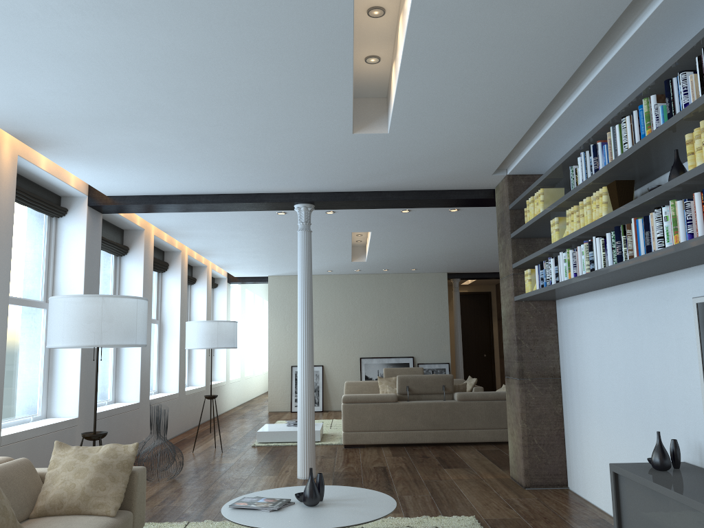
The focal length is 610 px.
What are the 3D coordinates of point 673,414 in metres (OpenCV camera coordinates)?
(1.99, 0.93, 3.77)

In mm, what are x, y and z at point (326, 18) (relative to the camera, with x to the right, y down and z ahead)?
(-133, -1265, 3139)

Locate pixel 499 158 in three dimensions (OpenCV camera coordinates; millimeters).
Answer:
(1336, -956, 5523)

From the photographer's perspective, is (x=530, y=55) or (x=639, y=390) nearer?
(x=530, y=55)

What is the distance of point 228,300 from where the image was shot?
14.1m

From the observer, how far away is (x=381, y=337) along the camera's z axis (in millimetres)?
13505

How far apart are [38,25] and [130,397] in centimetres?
589

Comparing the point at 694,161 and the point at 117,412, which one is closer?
the point at 694,161

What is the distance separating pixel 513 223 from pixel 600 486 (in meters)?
2.47

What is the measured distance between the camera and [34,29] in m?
3.19

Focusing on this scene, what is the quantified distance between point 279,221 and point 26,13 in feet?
16.5

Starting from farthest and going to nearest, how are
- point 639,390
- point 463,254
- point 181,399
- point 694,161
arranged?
point 463,254
point 181,399
point 639,390
point 694,161

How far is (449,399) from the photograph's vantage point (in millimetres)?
8528

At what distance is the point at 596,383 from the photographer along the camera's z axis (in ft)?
16.2

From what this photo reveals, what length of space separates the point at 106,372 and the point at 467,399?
15.6ft

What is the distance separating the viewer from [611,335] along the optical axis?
4.64 meters

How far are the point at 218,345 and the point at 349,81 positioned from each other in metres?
5.04

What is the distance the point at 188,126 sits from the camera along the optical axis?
461 centimetres

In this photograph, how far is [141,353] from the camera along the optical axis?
26.8 ft

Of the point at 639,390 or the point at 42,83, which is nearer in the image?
the point at 42,83

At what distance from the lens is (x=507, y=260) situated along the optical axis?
19.9 feet

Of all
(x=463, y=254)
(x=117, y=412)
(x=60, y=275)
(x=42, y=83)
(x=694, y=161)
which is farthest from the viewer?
(x=463, y=254)

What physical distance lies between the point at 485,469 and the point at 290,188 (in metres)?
3.66
